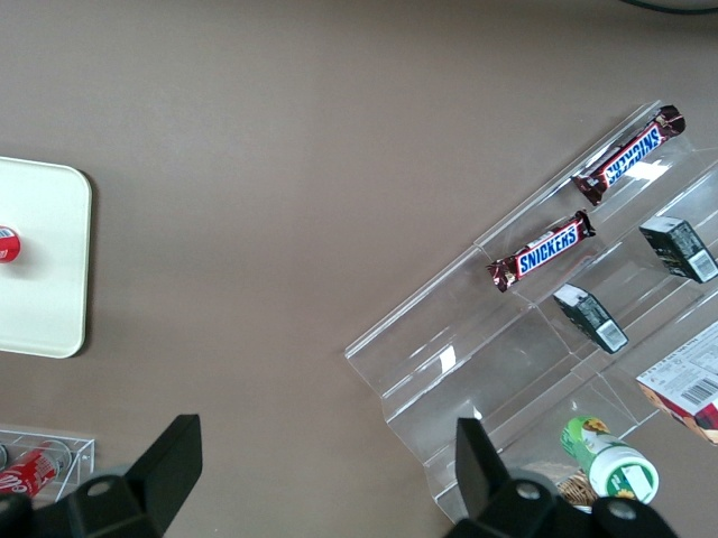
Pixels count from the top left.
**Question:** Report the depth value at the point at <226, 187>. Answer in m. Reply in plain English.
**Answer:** The estimated depth of the point at <226, 187> from the camera is 0.589 m.

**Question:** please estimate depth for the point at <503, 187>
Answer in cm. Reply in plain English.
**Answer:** From where the picture was taken, the point at <503, 187> is about 58.9 cm away.

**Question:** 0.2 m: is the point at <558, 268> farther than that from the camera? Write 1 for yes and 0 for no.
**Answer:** 1

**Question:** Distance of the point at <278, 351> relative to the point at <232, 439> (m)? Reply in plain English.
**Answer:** The distance separating the point at <232, 439> and the point at <278, 351> is roughly 0.147 m.

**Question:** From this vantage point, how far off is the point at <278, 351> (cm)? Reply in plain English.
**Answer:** From where the picture was taken, the point at <278, 351> is about 61.6 cm away.

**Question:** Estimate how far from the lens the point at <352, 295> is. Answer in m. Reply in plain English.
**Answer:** Relative to the camera, the point at <352, 295> sits at a depth of 0.607 m.

